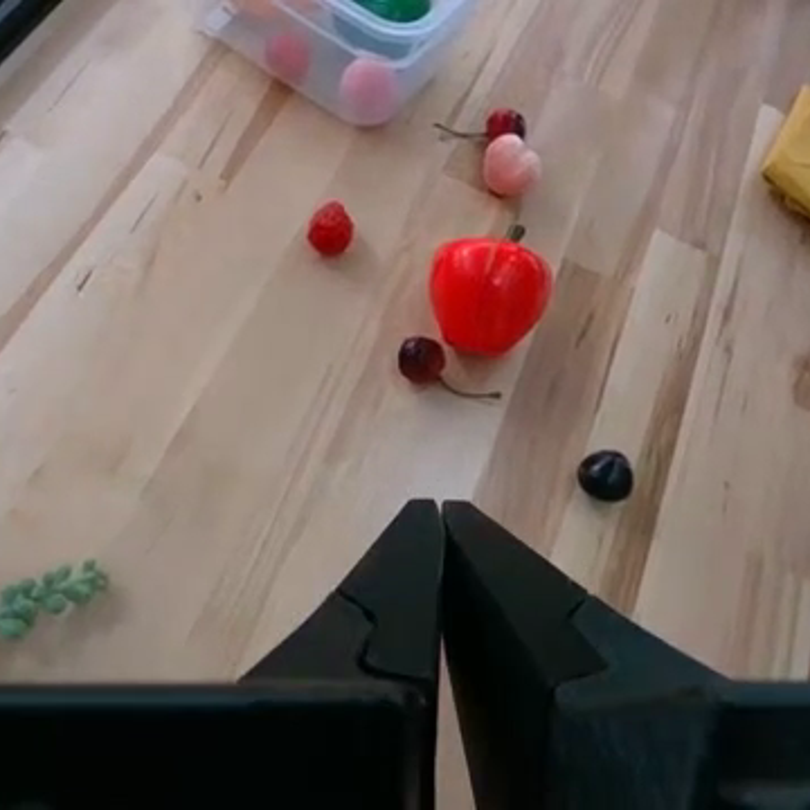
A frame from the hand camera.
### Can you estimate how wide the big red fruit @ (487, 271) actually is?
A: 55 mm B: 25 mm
A

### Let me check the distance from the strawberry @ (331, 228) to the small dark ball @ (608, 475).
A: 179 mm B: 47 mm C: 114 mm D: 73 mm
A

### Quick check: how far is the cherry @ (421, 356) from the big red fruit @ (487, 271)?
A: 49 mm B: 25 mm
A

